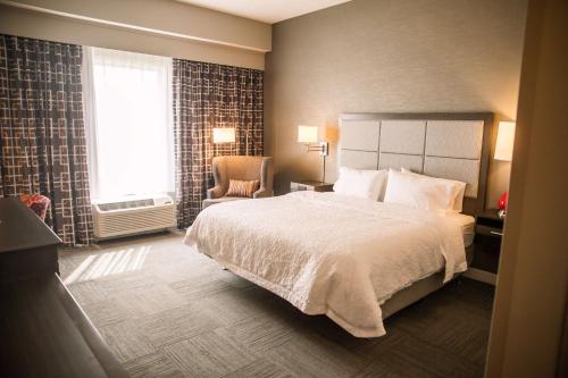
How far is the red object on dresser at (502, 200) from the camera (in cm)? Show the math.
Endpoints: (504, 191), (502, 210)
Actual size ≈ 17.2 cm
Size in the image = sqrt((504 - 502)^2 + (210 - 191)^2) = 19 px
Focal length ≈ 380 px
Depth = focal length * actual size / size in the image = 380 * 17.2 / 19 = 344.0 cm
